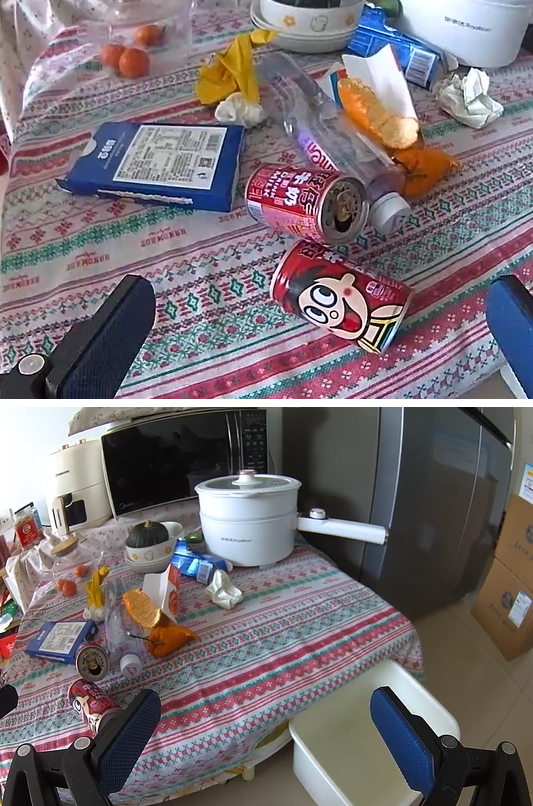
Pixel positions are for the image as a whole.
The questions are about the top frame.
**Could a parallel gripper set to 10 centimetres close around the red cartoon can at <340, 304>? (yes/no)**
yes

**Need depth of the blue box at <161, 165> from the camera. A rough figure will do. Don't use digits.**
thirty-three centimetres

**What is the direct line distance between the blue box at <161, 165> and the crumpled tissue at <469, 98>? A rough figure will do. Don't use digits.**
thirty-two centimetres

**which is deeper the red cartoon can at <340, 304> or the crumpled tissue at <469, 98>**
the crumpled tissue

